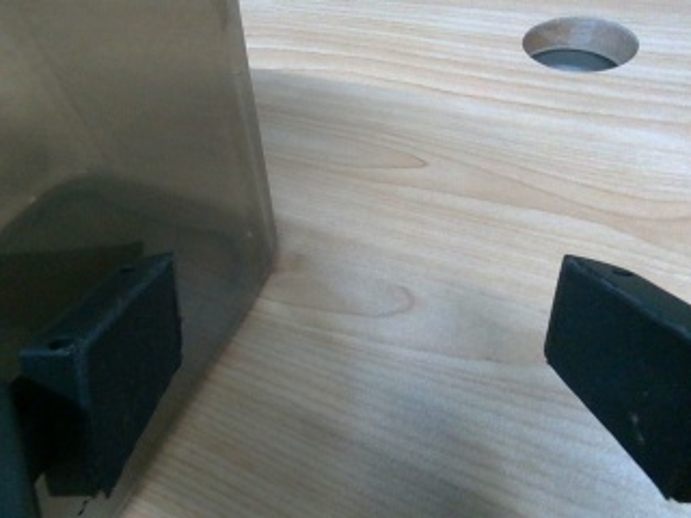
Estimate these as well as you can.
- If you measured from the camera, would the spot at (333, 279) or the spot at (333, 396) be closer?
- The spot at (333, 396) is closer.
- Can you tell how much farther the camera is from the spot at (489, 434) than from the spot at (141, 402)?
- By about 51 mm.
- which of the spot at (571, 486) and the spot at (359, 184) does the camera see from farther away
- I'd go with the spot at (359, 184).
- Give me the depth of the spot at (262, 331).
- It's 151 mm away.
